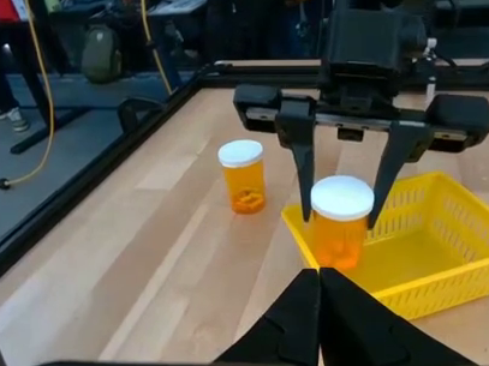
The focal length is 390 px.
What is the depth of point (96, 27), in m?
2.322
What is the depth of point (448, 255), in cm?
33.2
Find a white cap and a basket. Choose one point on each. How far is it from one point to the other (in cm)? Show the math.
White cap: at (340, 195), depth ≈ 27.6 cm
Basket: at (445, 249), depth ≈ 33.7 cm
Gap across the image ≈ 11.0 cm
Depth gap = 33.7 - 27.6 = 6.1 cm
Distance = sqrt(gap across the image^2 + depth gap^2) = sqrt(11.0^2 + 6.1^2) = 12.6 cm
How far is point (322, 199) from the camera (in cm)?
27.5
